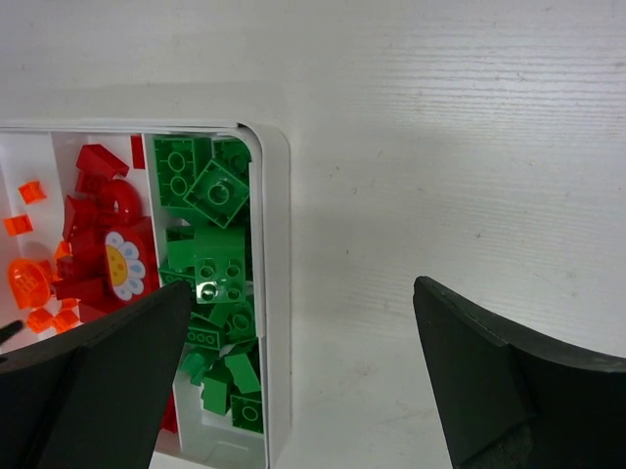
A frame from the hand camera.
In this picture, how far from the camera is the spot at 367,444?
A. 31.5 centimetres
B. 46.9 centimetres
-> A. 31.5 centimetres
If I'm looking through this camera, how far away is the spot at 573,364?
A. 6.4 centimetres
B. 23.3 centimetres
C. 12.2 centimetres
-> A. 6.4 centimetres
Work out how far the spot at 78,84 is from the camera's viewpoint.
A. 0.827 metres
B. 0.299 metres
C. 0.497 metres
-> B. 0.299 metres
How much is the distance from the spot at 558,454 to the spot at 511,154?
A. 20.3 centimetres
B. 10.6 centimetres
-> A. 20.3 centimetres
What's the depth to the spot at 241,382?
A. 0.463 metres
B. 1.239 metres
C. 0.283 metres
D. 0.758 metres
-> C. 0.283 metres
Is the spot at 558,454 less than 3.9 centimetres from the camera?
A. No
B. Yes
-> A. No
